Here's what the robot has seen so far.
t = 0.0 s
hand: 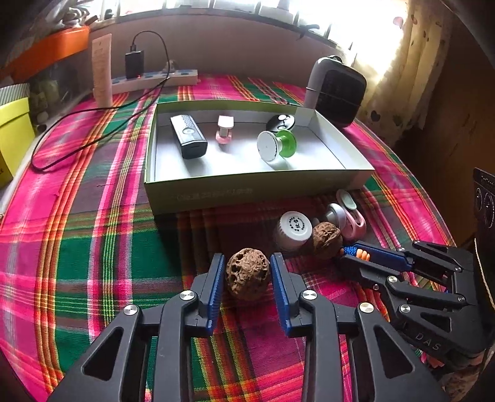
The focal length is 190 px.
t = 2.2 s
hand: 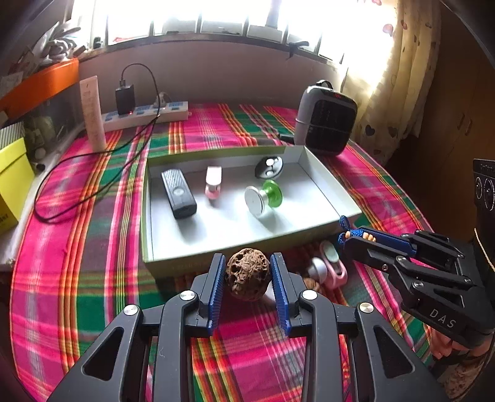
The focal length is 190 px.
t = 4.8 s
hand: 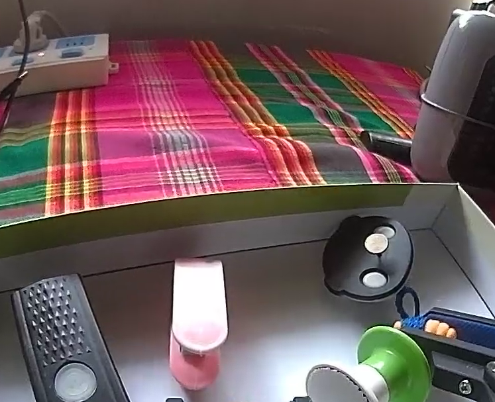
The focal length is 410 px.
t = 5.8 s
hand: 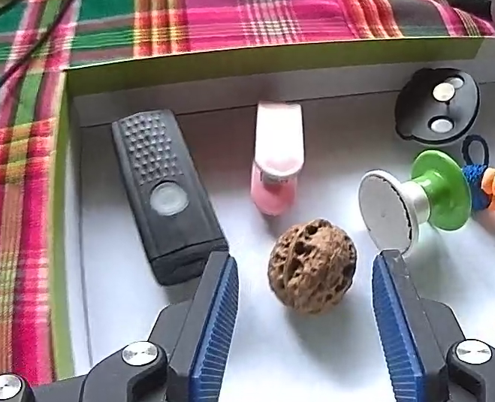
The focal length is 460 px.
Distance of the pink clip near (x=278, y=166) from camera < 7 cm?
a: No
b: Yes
a
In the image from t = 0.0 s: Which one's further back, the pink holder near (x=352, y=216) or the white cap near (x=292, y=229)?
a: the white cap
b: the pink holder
b
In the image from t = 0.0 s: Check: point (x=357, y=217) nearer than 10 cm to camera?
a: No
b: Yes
a
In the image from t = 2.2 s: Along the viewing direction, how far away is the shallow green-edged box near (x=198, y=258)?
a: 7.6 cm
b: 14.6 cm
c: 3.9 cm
b
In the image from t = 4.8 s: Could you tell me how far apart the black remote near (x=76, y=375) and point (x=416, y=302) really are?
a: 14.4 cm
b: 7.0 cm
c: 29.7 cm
a
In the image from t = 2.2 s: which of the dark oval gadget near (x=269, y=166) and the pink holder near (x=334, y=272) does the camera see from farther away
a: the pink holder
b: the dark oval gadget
b
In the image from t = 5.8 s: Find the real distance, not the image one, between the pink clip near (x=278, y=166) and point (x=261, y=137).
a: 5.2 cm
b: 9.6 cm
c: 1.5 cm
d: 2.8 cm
c
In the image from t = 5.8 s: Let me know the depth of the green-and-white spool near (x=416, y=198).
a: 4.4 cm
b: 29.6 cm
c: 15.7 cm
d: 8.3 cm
c
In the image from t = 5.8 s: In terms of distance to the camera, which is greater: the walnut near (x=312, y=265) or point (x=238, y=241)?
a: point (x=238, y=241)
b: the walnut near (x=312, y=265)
a
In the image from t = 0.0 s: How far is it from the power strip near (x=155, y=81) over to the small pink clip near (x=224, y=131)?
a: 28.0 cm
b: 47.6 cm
a
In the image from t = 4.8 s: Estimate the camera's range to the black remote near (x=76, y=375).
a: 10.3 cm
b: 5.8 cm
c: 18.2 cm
a
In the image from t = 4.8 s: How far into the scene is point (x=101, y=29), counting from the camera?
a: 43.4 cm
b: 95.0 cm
a
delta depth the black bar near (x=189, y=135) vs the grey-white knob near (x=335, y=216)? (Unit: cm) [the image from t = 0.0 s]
2.3 cm
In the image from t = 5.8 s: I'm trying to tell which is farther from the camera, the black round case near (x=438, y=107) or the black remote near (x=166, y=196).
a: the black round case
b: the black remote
a
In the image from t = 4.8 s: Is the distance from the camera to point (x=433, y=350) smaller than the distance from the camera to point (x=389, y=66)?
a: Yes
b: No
a
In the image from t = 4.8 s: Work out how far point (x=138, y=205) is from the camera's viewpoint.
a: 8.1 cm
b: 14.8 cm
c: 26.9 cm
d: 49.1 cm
b
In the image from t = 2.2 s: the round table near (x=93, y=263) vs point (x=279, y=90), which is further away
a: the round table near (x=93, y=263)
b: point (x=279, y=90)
b
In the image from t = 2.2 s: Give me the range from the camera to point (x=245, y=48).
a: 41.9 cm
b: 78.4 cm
a
